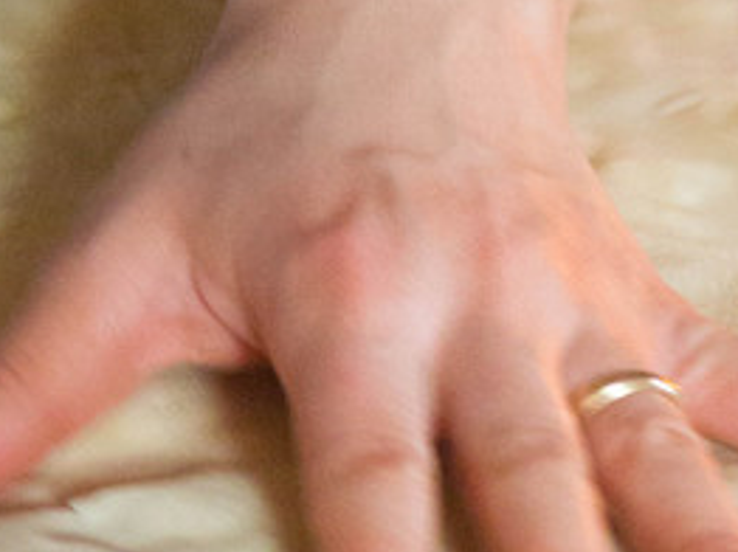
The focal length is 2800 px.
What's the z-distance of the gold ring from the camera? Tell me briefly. Approximately 51.5 centimeters.
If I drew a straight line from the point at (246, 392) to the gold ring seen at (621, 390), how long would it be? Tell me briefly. About 7.8 centimeters, straight-line.
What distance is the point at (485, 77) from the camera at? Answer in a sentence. I'd estimate 55.7 centimeters.
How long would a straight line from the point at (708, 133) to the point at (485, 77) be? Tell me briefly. Looks like 8.6 centimeters.
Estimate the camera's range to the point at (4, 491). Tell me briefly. Roughly 51.1 centimeters from the viewpoint.
